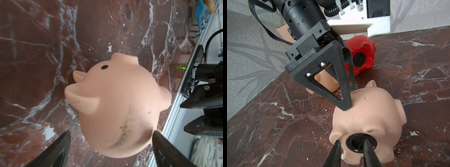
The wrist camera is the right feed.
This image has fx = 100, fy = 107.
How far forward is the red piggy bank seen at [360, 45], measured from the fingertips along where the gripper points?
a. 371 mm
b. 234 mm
b
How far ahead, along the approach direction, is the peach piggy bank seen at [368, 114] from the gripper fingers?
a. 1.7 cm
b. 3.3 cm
b
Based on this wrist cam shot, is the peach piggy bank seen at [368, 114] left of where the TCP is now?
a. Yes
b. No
b
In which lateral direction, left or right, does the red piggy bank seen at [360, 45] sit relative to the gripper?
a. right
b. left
a
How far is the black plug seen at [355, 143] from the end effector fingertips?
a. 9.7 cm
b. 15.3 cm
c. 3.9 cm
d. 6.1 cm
c
